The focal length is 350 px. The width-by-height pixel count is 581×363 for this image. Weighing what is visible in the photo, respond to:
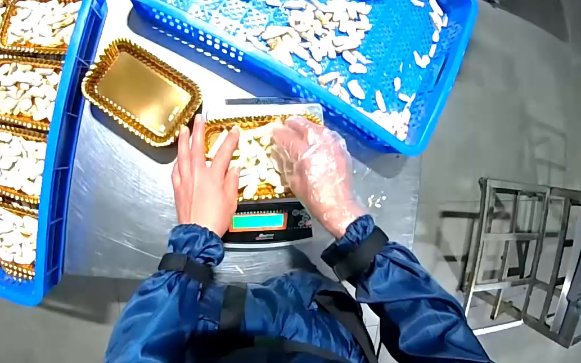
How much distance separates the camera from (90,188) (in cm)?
55.0

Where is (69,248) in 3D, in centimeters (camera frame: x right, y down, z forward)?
(-42.3, 12.7, 56.2)

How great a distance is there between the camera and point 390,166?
26.73 inches

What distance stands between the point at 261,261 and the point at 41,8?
644 mm

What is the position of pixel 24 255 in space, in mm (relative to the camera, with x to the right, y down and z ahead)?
(-479, 133, 483)

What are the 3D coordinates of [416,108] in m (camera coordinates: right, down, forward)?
(0.253, -0.144, 0.645)

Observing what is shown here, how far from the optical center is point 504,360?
176.8cm

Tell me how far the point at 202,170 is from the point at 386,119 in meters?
0.373

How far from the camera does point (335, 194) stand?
1.407ft

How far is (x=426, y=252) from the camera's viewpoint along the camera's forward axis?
1.554m

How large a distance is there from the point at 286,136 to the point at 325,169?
8.0 centimetres

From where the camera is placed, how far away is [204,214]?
42.2 cm

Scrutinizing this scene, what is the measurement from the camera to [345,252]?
42.5cm

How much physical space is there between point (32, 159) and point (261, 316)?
0.471m

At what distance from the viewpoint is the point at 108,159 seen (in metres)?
0.551

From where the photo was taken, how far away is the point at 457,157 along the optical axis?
62.35 inches
